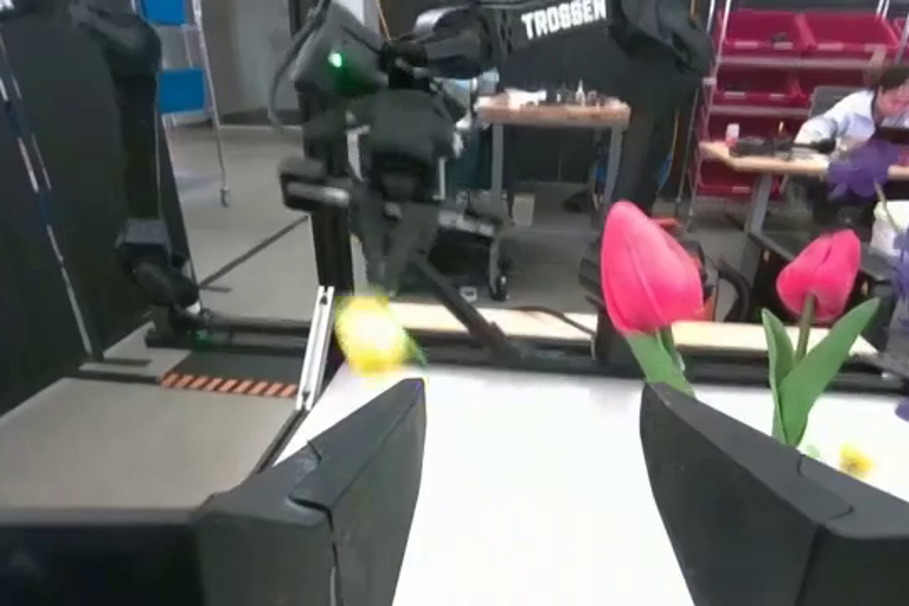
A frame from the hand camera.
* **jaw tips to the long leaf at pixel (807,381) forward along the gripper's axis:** 12.9cm
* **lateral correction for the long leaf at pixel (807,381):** right
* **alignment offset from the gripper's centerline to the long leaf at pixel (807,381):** right 13.9cm / down 6.6cm
